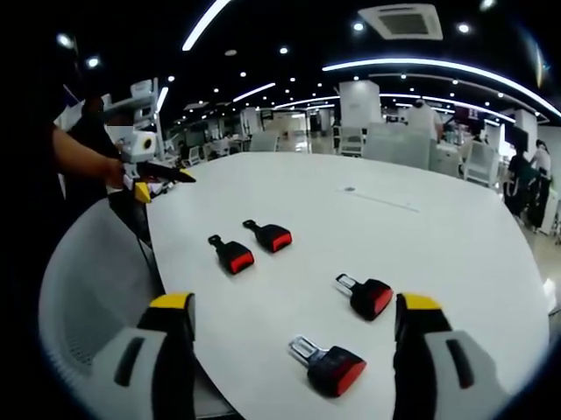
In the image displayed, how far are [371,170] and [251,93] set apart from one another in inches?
239.88

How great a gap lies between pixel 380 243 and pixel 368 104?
16.479 ft

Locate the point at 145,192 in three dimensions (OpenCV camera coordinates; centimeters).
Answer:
(-24.0, -3.5, 24.4)

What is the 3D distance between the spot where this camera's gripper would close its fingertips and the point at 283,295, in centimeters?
14.6

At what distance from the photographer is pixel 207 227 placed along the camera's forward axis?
18.38 inches

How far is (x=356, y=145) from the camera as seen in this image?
109.83 inches

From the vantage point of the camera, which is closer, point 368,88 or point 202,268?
point 202,268

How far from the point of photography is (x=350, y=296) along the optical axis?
24.2 cm

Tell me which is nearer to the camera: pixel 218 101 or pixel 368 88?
pixel 368 88

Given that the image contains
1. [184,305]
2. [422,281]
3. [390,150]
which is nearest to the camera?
[184,305]

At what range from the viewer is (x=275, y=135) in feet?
5.600

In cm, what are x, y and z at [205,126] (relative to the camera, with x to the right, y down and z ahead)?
(-294.4, -316.0, 568.3)

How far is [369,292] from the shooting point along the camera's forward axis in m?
0.207

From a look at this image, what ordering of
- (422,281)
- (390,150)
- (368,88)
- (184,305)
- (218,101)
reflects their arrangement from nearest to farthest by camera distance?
1. (184,305)
2. (422,281)
3. (390,150)
4. (368,88)
5. (218,101)

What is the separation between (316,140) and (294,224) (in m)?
5.944

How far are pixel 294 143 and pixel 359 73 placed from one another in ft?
10.288

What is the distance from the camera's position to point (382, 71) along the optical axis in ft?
10.781

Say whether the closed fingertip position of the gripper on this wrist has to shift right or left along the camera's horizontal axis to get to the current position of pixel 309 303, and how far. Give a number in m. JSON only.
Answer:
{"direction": "right", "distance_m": 0.028}

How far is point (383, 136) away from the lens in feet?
3.333

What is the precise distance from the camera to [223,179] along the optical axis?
92.2cm

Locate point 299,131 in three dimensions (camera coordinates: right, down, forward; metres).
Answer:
(0.421, -2.847, 5.957)

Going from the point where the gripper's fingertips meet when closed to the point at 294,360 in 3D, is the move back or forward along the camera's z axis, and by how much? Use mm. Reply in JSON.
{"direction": "forward", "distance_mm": 39}

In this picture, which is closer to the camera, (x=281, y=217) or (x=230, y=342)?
(x=230, y=342)

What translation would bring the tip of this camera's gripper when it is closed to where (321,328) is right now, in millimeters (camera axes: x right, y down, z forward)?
(40, 85, 76)

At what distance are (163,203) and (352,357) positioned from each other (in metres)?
0.867

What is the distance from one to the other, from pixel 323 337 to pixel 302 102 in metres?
6.865

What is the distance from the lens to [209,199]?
0.663 meters
